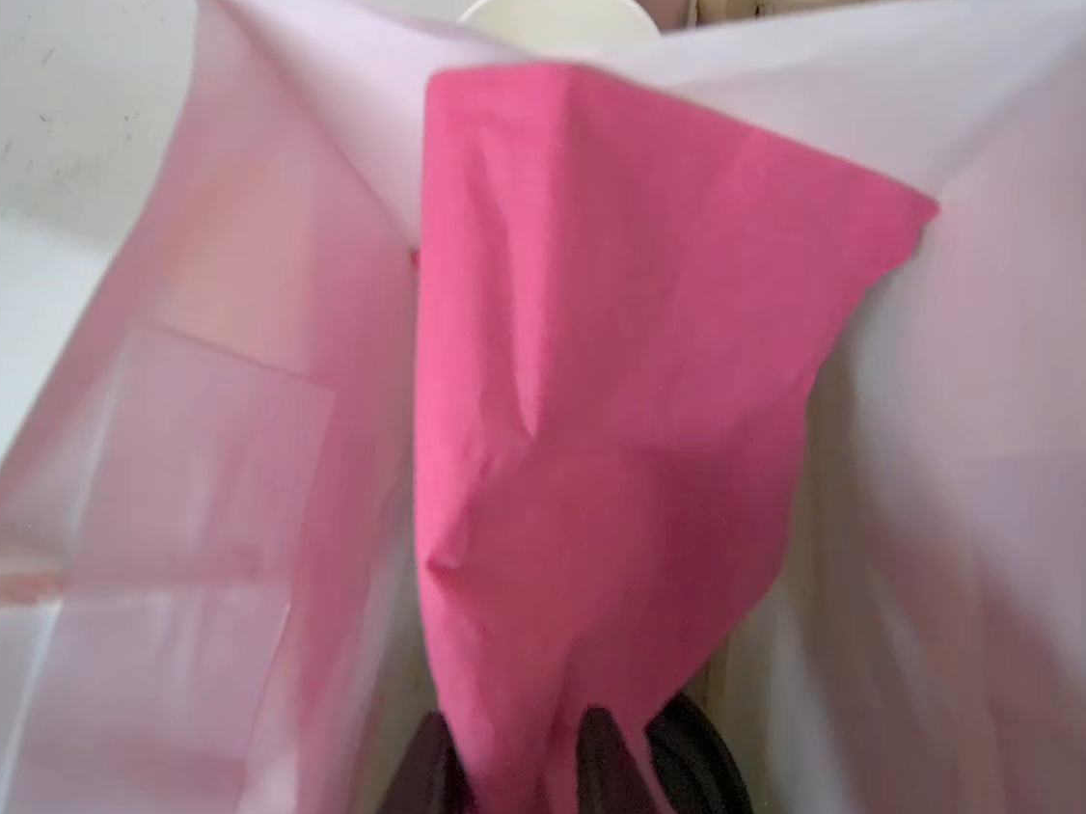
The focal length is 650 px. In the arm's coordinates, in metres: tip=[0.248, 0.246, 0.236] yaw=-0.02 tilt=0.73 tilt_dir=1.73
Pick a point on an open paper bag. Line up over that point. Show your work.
Open paper bag: at (169, 432)
Where the gripper would land: (512, 750)
Error right in the picture: about -0.051 m
Error up in the picture: about 0.043 m
Picture right, in the arm's axes = (cos(yaw), sin(yaw)) = (cos(-0.02), sin(-0.02)) = (1.000, -0.020)
Picture up, in the arm's axes = (-sin(yaw), cos(yaw)) = (0.020, 1.000)
Move = error right * picture right + error up * picture up = -0.051 * (1.000, -0.020) + 0.043 * (0.020, 1.000) = (-0.050, 0.044) m
Target = tip + move = (0.248, 0.246) + (-0.050, 0.044) = (0.198, 0.290) m
Distance to move = sqrt((-0.050)^2 + 0.044^2) = 0.067 m
Lined up before the move (within 0.02 m)? 0.067 >= 0.02, so no
